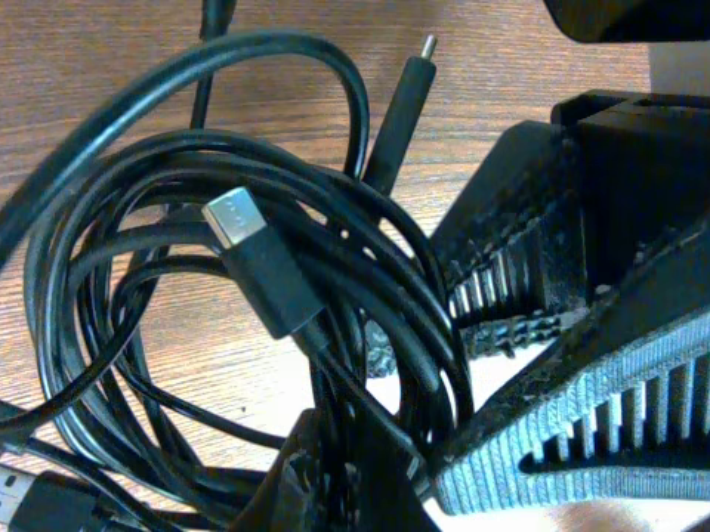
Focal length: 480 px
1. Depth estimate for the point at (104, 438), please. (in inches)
4.3 in
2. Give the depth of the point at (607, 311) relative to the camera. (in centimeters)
8.1 cm
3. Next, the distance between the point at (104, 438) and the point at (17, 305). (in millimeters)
89 mm
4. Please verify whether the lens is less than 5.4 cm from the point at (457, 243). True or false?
False
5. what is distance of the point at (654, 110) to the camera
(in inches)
4.6 in
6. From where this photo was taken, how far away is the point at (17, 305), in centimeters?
16.8 cm
